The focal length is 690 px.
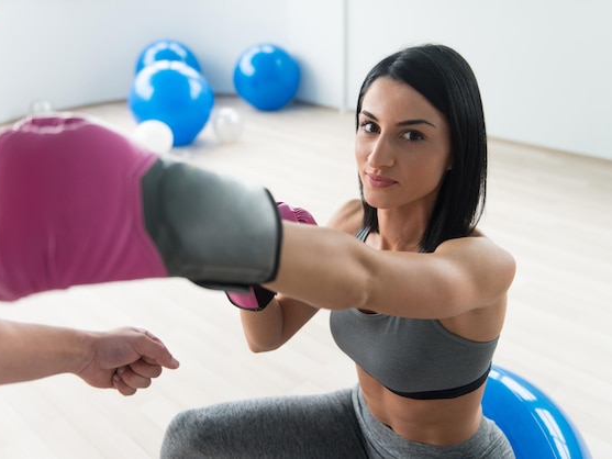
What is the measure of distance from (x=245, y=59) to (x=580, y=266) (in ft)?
10.2

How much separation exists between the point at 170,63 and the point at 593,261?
9.43 ft

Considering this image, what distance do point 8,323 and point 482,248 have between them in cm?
80

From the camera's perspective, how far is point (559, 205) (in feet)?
11.4

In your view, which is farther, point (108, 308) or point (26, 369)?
point (108, 308)

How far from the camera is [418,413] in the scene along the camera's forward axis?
125 cm

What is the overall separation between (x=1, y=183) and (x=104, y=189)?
0.28 feet

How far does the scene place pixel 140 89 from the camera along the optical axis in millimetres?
4326

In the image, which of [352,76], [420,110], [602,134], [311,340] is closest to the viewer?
[420,110]

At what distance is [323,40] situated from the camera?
5.17 m

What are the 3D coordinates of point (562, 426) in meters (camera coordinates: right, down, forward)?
(0.56, 0.43, 1.51)

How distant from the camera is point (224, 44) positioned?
223 inches

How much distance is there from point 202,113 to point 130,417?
8.85 feet

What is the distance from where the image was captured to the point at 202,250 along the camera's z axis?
0.59 metres

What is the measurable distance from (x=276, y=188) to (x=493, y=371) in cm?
219

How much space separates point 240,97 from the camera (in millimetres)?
5626

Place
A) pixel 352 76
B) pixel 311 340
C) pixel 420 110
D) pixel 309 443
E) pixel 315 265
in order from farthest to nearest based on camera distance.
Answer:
pixel 352 76 > pixel 311 340 > pixel 309 443 > pixel 420 110 > pixel 315 265

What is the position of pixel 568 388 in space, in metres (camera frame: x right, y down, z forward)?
(0.82, 0.50, 2.15)

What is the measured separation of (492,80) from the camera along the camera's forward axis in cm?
434

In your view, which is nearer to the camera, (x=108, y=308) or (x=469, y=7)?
(x=108, y=308)

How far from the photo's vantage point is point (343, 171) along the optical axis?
3998 mm

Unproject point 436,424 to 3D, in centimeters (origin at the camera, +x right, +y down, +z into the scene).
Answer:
(24, 36, 125)

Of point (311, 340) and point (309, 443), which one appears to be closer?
point (309, 443)
